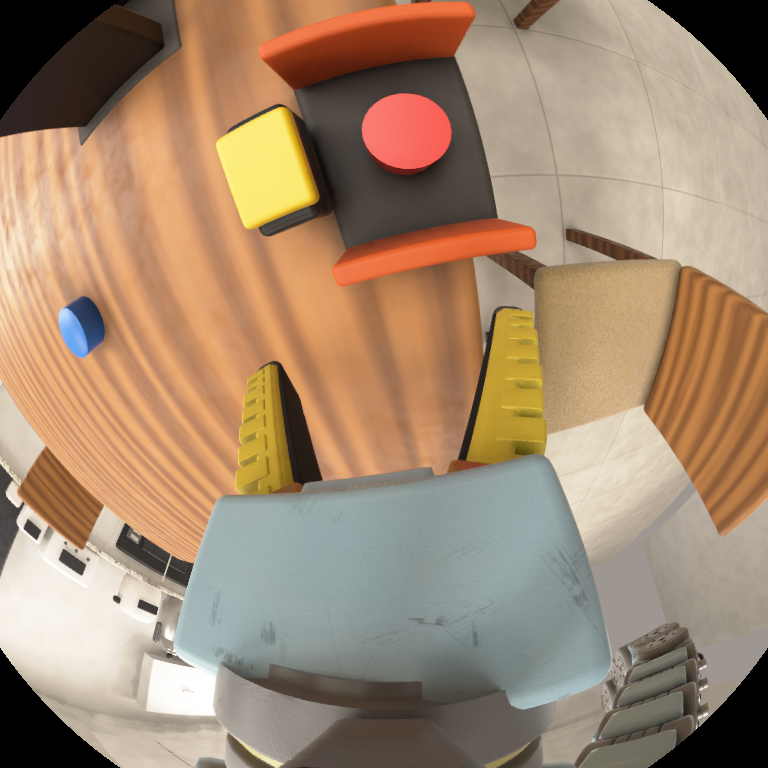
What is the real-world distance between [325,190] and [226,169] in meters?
0.048

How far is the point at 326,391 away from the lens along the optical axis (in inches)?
8.51

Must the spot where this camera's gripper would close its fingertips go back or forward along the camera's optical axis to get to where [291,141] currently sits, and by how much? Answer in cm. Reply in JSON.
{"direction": "back", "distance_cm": 7.0}

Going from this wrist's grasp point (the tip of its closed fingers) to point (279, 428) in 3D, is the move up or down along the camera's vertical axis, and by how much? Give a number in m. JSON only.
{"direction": "down", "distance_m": 0.029}

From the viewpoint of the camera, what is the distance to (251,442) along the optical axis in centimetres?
9.0

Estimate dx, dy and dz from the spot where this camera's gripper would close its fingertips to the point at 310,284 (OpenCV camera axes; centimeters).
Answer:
(-4.8, -4.9, 2.5)

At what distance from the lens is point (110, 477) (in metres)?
0.369

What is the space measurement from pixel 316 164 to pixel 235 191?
42 mm

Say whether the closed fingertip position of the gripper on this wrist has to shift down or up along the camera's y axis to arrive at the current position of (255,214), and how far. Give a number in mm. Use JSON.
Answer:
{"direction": "up", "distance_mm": 51}

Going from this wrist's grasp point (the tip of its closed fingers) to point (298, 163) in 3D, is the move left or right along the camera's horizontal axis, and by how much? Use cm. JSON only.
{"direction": "left", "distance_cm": 3.2}

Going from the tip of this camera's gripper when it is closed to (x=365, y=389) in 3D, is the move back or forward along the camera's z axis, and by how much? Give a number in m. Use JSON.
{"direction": "forward", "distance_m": 0.075}

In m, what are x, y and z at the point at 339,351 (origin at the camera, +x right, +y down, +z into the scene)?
(-0.031, -0.023, 0.194)

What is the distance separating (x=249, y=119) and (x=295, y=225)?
2.10 inches

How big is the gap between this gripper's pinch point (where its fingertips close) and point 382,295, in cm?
5.1

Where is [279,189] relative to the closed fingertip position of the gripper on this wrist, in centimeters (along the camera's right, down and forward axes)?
(-4.0, -5.7, -5.9)

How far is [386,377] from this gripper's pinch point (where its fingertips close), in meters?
0.068

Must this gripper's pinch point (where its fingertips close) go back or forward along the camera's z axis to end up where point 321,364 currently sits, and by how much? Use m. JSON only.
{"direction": "forward", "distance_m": 0.061}

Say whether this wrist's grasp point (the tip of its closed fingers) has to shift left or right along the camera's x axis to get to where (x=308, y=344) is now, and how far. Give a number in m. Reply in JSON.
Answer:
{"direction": "left", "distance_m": 0.055}

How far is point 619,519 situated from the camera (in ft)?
8.031

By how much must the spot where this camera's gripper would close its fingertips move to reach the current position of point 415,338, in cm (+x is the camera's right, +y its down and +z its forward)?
(2.0, -1.7, 4.8)
